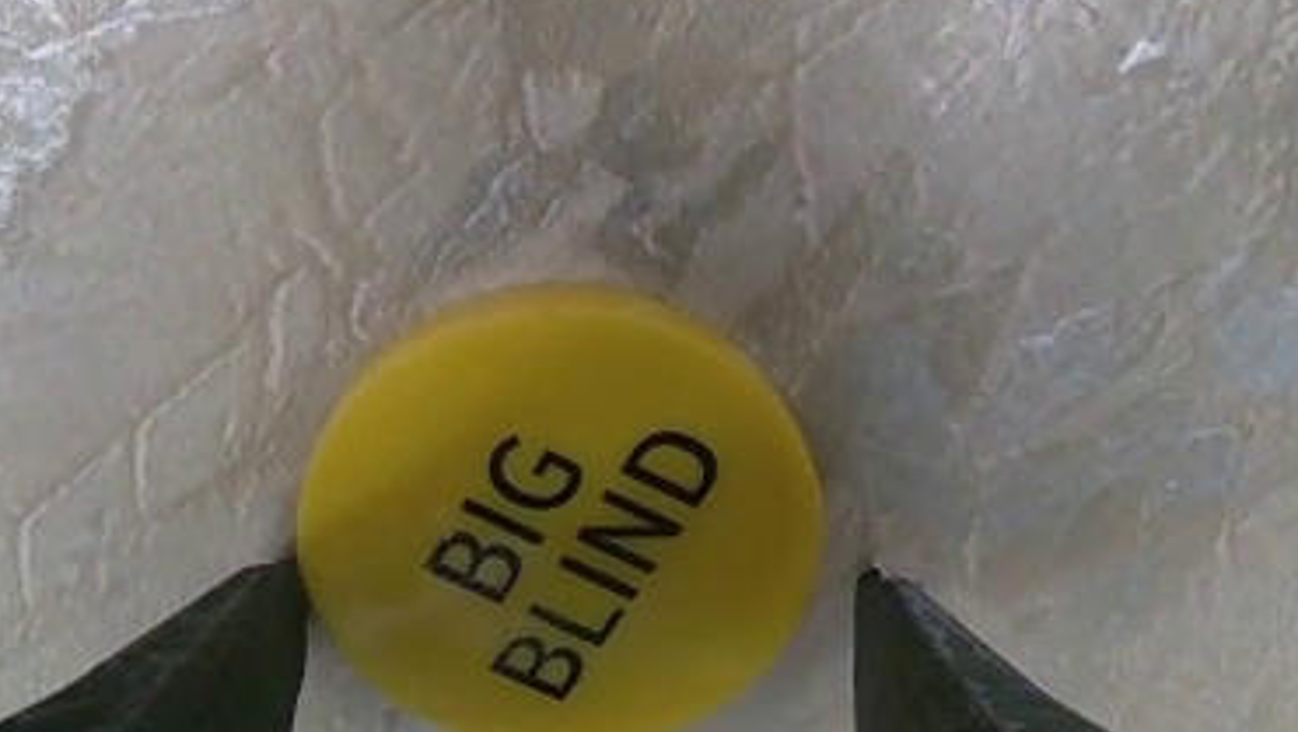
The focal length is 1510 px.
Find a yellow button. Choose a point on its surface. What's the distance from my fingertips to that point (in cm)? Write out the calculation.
Where the fingertips would meet: pixel (575, 600), depth ≈ 14.8 cm
Yellow button: pixel (554, 530), depth ≈ 14.3 cm
Forward = object depth - fingertip depth = 14.3 - 14.8 = -0.5 cm
Right of the fingertips ≈ -0.2 cm
Down from the fingertips ≈ -0.7 cm
Straight-line distance = √(forward² + right² + down²) = √((-0.5)² + (-0.2)² + (-0.7)²) = 0.9 cm
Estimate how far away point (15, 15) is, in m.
0.12
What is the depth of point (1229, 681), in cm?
16.1
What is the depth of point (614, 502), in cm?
14.3
